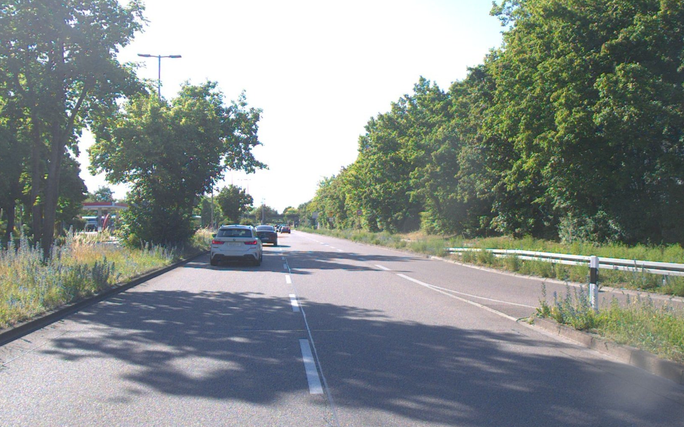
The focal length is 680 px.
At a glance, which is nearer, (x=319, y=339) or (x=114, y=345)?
(x=114, y=345)

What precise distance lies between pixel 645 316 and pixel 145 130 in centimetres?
2506

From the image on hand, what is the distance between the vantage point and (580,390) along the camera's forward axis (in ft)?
21.1

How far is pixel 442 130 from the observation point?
4702 cm

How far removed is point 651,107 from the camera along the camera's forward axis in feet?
80.2

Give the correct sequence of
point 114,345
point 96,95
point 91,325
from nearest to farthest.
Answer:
1. point 114,345
2. point 91,325
3. point 96,95

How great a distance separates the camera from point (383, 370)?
285 inches

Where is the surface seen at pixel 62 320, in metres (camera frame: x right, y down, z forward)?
(-4.30, 1.57, 10.54)

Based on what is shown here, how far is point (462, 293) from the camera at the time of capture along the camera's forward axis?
1585cm

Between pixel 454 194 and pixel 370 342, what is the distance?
3624 centimetres

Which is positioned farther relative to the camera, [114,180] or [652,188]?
[114,180]

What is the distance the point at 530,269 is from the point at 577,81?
9.81 m

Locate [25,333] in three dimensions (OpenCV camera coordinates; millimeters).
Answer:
(-4280, 1548, 9244)

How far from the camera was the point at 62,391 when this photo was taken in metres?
6.22

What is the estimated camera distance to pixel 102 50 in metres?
17.8

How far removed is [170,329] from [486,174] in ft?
101

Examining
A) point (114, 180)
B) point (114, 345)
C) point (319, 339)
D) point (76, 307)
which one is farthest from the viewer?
point (114, 180)

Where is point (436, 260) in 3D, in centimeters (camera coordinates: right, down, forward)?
(431, 203, 3130)

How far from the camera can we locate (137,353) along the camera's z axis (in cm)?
802

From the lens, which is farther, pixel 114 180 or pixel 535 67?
pixel 535 67

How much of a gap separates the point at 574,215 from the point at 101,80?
26.1 meters

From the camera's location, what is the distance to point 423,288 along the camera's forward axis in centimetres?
1699

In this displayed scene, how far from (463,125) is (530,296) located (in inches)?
949
